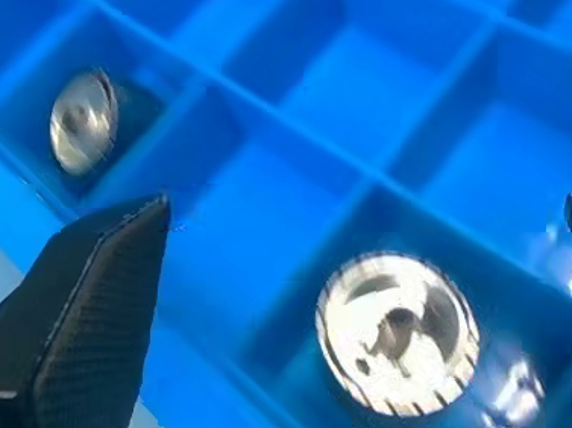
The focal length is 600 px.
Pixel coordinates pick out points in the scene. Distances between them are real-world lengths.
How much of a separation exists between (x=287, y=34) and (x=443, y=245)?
3.08 inches

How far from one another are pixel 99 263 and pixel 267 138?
103 mm

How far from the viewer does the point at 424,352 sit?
0.431 ft

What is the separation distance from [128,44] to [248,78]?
50mm

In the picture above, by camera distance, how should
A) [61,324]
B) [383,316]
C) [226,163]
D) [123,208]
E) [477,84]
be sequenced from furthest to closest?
[226,163] > [477,84] > [383,316] > [123,208] > [61,324]

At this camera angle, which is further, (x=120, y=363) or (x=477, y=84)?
(x=477, y=84)

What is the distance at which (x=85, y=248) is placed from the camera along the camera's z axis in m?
0.08

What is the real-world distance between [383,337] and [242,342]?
0.101ft

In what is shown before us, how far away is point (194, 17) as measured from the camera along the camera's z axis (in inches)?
8.34

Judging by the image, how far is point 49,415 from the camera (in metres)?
0.06

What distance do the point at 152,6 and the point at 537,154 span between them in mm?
133

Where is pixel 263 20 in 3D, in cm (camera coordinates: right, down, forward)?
(-0.7, -5.5, 16.4)

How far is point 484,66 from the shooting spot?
0.502ft

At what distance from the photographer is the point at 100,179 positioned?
0.18m

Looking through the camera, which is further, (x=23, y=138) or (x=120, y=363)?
(x=23, y=138)

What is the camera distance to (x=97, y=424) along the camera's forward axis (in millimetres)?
75

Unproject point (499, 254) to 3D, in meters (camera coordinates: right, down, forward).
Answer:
(0.046, 0.009, 0.130)

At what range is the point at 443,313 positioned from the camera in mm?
133

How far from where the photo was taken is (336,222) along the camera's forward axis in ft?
0.46

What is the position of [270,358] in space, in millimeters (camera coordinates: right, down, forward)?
(-4, 34, 144)

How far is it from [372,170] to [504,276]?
0.125 ft

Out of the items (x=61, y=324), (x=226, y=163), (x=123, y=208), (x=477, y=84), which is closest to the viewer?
(x=61, y=324)

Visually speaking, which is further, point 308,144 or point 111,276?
point 308,144
